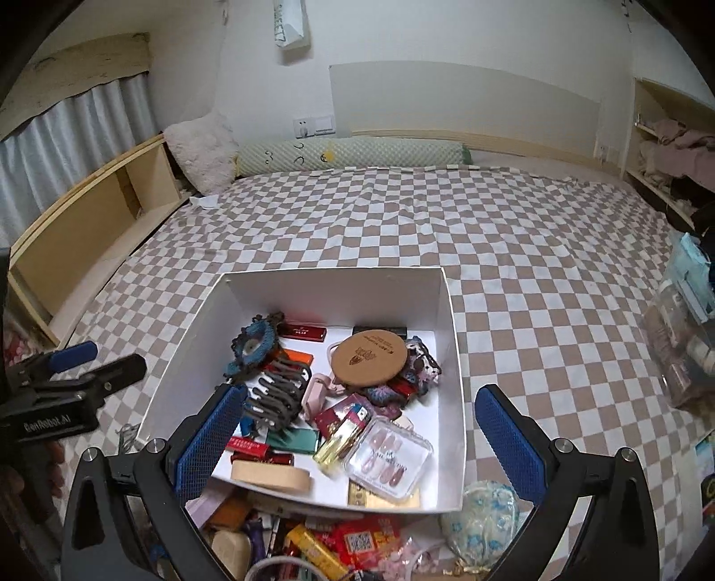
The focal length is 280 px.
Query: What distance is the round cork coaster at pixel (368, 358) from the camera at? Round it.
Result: 0.34 metres
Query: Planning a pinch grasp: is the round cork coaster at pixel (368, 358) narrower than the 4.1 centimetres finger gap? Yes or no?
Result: no
